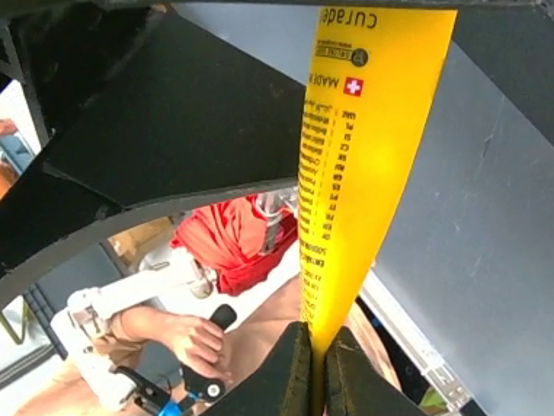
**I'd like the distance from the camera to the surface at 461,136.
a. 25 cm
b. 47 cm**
b

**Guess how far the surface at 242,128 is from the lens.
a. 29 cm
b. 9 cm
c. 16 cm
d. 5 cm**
c

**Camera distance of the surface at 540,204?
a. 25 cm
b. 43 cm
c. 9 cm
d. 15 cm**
b

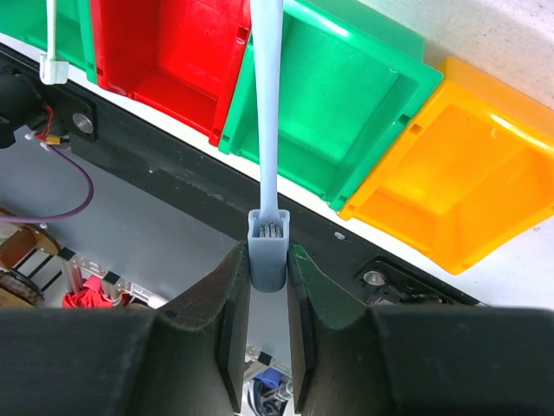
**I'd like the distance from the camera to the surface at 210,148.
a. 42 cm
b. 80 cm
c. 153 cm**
a

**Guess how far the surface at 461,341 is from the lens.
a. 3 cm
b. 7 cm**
a

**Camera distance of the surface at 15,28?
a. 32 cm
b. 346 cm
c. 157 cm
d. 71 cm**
a

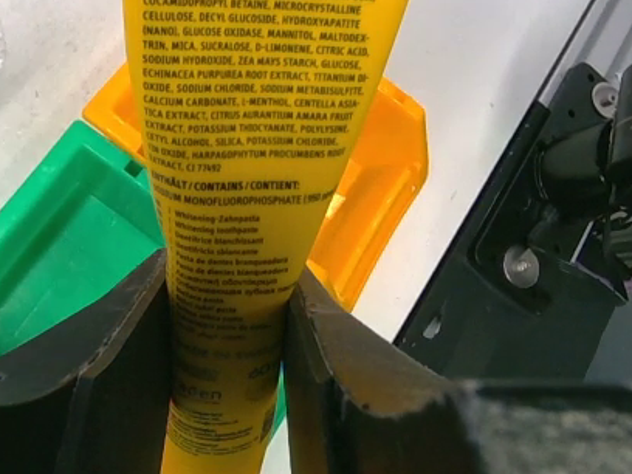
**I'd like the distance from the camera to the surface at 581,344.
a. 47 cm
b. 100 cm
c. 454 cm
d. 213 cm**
a

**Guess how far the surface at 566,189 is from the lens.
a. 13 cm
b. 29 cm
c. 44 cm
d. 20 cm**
c

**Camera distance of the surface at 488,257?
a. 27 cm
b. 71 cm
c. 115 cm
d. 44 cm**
d

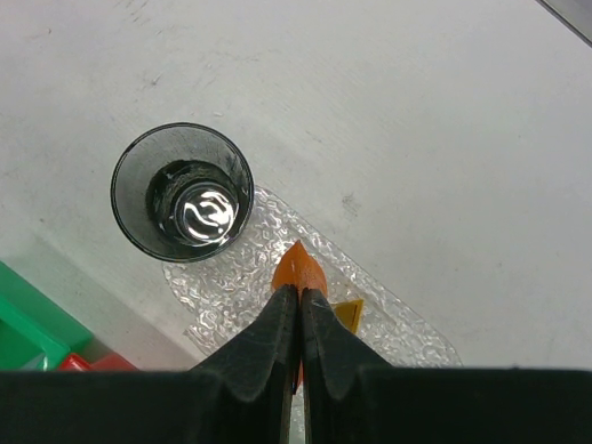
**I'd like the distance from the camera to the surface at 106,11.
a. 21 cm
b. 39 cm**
b

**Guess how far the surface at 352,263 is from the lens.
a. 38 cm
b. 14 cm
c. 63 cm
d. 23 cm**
a

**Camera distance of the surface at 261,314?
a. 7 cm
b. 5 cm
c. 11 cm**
c

